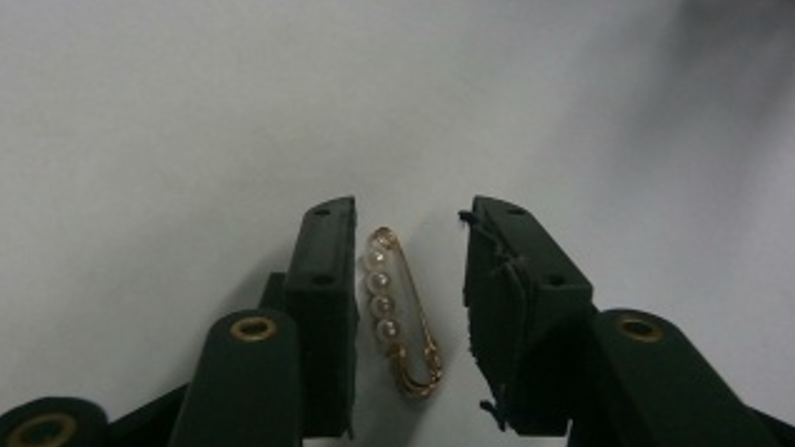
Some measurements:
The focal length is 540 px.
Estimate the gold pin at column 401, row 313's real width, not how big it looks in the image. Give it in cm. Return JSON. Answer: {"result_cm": 1.2}
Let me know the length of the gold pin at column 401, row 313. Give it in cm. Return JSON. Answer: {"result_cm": 3.7}
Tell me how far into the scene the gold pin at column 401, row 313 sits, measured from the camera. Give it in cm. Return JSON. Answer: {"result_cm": 12.0}
